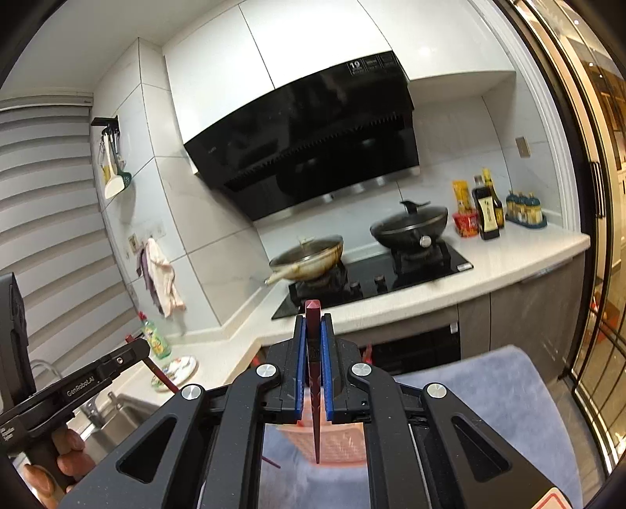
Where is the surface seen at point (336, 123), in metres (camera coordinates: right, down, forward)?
(0.078, -0.505, 0.770)

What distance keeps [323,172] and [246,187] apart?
1.222 ft

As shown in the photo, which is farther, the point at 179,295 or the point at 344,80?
the point at 179,295

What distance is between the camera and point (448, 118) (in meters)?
0.929

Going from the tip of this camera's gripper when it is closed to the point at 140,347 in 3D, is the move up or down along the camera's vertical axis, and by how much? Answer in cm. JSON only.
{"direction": "down", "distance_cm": 3.8}

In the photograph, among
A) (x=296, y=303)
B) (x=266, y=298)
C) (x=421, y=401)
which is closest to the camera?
(x=421, y=401)

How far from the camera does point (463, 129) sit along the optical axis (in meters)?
0.929

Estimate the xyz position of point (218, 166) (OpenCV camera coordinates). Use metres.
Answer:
(-0.398, -0.399, 0.892)

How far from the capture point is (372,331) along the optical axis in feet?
2.373

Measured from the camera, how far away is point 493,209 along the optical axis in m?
0.771

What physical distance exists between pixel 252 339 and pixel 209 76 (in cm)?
107.7

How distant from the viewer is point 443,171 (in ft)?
3.373

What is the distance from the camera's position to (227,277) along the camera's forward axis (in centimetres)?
97.7

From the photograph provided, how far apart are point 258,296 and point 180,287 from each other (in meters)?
0.391

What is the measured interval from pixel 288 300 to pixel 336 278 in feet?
0.737

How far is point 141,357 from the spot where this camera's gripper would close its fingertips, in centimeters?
16.3

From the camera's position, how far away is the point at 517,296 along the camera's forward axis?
1.910 ft

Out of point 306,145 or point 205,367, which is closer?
point 205,367

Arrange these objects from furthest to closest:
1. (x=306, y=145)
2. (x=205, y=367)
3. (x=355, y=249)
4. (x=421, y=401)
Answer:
1. (x=355, y=249)
2. (x=306, y=145)
3. (x=205, y=367)
4. (x=421, y=401)

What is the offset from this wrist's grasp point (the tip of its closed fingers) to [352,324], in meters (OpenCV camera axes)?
(0.114, 0.150, 0.586)

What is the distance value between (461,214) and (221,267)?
1.081m

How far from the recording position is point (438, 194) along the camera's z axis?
42.17 inches

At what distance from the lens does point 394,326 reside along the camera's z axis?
704 mm

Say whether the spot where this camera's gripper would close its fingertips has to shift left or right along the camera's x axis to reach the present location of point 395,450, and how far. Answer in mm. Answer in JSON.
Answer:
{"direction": "right", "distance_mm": 17}

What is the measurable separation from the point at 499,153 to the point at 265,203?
1.287 m

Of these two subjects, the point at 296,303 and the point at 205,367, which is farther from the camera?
the point at 296,303

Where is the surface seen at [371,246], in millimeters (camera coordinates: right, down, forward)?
(288, -83, 1217)
